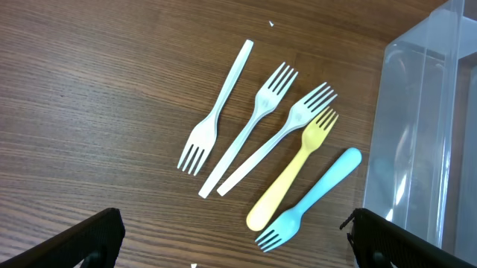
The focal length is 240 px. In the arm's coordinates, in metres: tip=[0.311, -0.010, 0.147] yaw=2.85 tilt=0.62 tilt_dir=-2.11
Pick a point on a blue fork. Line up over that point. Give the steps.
Blue fork: at (284, 228)
Where the gripper would land: (211, 189)
Offset right in the picture ≈ 0.075 m
Offset up in the picture ≈ -0.039 m
Picture right, in the arm's axes = (cos(yaw), sin(yaw)) = (cos(2.85), sin(2.85)) = (-0.958, 0.287)
Picture up, in the arm's axes = (-sin(yaw), cos(yaw)) = (-0.287, -0.958)
Move = offset right × picture right + offset up × picture up = 0.075 × (-0.958, 0.287) + (-0.039) × (-0.287, -0.958) = (-0.061, 0.059) m
Goal = tip + move = (0.311, -0.010) + (-0.061, 0.059) = (0.250, 0.049) m
Distance to move = √((-0.061)² + 0.059²) = 0.085 m
Lined up to begin with (within 0.02 m)? 0.085 ≥ 0.02, so no
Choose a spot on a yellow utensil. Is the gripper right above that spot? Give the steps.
Yellow utensil: at (318, 127)
Where the gripper would land: (211, 189)
Offset right in the picture ≈ 0.121 m
Offset up in the picture ≈ 0.069 m
Picture right, in the arm's axes = (cos(yaw), sin(yaw)) = (cos(2.85), sin(2.85)) = (-0.958, 0.287)
Picture up, in the arm's axes = (-sin(yaw), cos(yaw)) = (-0.287, -0.958)
Move = offset right × picture right + offset up × picture up = 0.121 × (-0.958, 0.287) + 0.069 × (-0.287, -0.958) = (-0.136, -0.031) m
Goal = tip + move = (0.311, -0.010) + (-0.136, -0.031) = (0.175, -0.041) m
Distance to move = √((-0.136)² + (-0.031)²) = 0.139 m
Lined up (within 0.02 m)? 0.139 ≥ 0.02, so no
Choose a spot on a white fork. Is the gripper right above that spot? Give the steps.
White fork: at (270, 94)
Where the gripper would land: (211, 189)
Offset right in the picture ≈ 0.064 m
Offset up in the picture ≈ 0.106 m
Picture right, in the arm's axes = (cos(yaw), sin(yaw)) = (cos(2.85), sin(2.85)) = (-0.958, 0.287)
Picture up, in the arm's axes = (-sin(yaw), cos(yaw)) = (-0.287, -0.958)
Move = offset right × picture right + offset up × picture up = 0.064 × (-0.958, 0.287) + 0.106 × (-0.287, -0.958) = (-0.092, -0.083) m
Goal = tip + move = (0.311, -0.010) + (-0.092, -0.083) = (0.219, -0.093) m
Distance to move = √((-0.092)² + (-0.083)²) = 0.124 m
Lined up (within 0.02 m)? 0.124 ≥ 0.02, so no
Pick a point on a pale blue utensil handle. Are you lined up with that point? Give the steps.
Pale blue utensil handle: at (348, 161)
Where the gripper would land: (211, 189)
Offset right in the picture ≈ 0.156 m
Offset up in the picture ≈ 0.031 m
Picture right, in the arm's axes = (cos(yaw), sin(yaw)) = (cos(2.85), sin(2.85)) = (-0.958, 0.287)
Picture up, in the arm's axes = (-sin(yaw), cos(yaw)) = (-0.287, -0.958)
Move = offset right × picture right + offset up × picture up = 0.156 × (-0.958, 0.287) + 0.031 × (-0.287, -0.958) = (-0.158, 0.015) m
Goal = tip + move = (0.311, -0.010) + (-0.158, 0.015) = (0.153, 0.005) m
Distance to move = √((-0.158)² + 0.015²) = 0.159 m
Lined up (within 0.02 m)? 0.159 ≥ 0.02, so no
